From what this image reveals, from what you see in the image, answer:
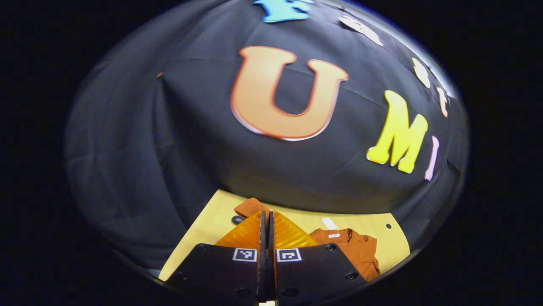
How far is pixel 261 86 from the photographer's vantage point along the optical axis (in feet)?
1.022

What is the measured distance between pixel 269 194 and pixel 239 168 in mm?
155

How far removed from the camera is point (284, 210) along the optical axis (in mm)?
499

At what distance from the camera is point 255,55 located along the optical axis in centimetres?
27.9

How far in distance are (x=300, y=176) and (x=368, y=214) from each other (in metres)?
0.523

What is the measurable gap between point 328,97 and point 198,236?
0.575 metres

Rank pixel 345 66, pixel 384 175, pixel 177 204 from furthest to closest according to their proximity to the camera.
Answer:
pixel 177 204
pixel 384 175
pixel 345 66

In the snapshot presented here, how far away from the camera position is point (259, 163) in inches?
15.43

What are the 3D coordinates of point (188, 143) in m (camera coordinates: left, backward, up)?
(0.269, -0.389, 0.046)

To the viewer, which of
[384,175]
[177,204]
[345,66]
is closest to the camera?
[345,66]

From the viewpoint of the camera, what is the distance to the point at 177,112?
334 millimetres

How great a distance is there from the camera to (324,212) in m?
0.513

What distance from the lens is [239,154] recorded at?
38.5cm

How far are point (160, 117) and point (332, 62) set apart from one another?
1.893 feet

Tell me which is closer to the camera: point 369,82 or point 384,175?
point 369,82

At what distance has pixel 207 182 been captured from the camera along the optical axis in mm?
485

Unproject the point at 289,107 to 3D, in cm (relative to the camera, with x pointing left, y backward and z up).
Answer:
(-5.0, -32.8, 14.4)

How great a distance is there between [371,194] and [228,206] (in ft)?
1.857

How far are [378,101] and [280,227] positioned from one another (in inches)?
18.46

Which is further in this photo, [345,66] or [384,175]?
[384,175]

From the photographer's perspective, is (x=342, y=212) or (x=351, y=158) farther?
(x=342, y=212)

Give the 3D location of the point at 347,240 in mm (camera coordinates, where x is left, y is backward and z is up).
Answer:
(-293, -356, -361)

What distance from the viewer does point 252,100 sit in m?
0.325
